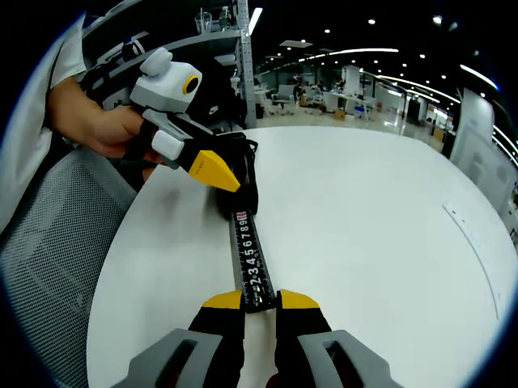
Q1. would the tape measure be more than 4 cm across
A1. No

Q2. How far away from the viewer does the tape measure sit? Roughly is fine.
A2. 11 cm

